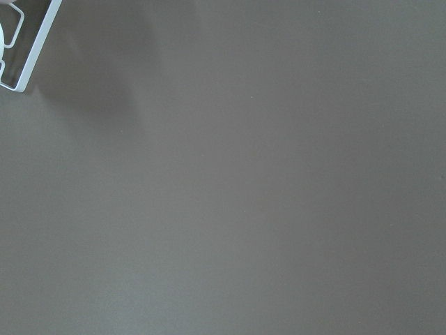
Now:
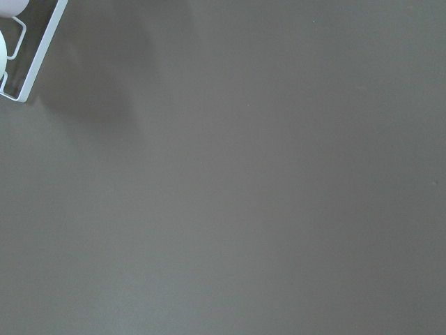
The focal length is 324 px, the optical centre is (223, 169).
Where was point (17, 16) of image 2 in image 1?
[14, 3]
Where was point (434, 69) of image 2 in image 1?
[441, 61]
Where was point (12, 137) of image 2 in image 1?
[10, 128]
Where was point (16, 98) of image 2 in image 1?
[13, 88]
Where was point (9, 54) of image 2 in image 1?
[6, 43]
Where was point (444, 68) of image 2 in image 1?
out of view
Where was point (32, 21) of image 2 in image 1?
[30, 9]
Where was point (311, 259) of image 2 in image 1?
[314, 254]
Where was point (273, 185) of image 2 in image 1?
[276, 179]
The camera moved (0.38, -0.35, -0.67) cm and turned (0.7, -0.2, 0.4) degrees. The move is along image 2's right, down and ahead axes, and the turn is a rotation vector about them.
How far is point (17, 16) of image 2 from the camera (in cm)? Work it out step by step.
Match in image 1: (14, 3)
Lens distortion: small
With the camera's turn undone = (14, 3) rotated by (-0.7, 0.2, -0.4) degrees = (16, 10)
Disparity in y = 10 - 16 = -6 px, too small to triangulate
Depth: about 36.7 cm
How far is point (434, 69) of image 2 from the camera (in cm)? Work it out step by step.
Match in image 1: (441, 61)
Lens distortion: small
With the camera's turn undone = (441, 61) rotated by (-0.7, 0.2, -0.4) degrees = (441, 64)
Disparity in x = 441 - 434 = 7 px, too small to triangulate
Depth: about 35.2 cm
